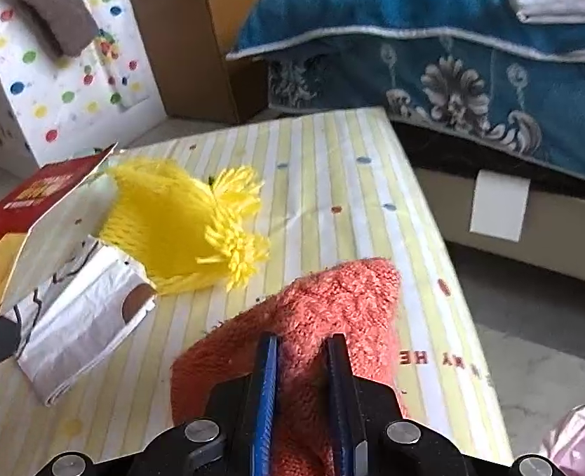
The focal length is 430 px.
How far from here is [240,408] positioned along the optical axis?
0.291ft

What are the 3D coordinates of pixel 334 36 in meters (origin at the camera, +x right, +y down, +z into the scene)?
(0.053, -0.258, 0.511)

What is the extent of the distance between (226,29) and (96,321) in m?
1.32

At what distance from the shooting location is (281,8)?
53.6 cm

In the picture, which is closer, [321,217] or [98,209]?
[321,217]

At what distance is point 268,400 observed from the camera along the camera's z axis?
0.09m

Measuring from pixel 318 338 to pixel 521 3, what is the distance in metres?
0.45

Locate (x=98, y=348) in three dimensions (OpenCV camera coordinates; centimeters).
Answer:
(-13.6, 7.7, 27.6)

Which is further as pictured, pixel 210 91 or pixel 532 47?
pixel 210 91

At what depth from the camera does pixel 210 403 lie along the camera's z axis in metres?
0.09

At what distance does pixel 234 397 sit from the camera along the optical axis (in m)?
0.09

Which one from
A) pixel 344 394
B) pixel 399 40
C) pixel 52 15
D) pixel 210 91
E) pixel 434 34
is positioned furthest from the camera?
pixel 210 91

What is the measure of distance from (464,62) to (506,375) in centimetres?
49.4

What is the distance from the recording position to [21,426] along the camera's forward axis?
236mm

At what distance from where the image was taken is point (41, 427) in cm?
23.4

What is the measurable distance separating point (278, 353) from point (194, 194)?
0.23 metres

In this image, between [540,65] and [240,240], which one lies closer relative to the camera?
[240,240]

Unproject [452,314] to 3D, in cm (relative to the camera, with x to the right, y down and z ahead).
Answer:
(11.0, 5.2, 28.1)

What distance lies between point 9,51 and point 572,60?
1.55 meters

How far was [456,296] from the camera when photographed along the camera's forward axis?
309 millimetres

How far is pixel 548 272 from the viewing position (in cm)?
76.8

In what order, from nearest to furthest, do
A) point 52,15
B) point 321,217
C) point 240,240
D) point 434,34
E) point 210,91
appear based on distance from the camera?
point 240,240 < point 321,217 < point 434,34 < point 52,15 < point 210,91

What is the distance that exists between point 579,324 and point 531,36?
0.54m
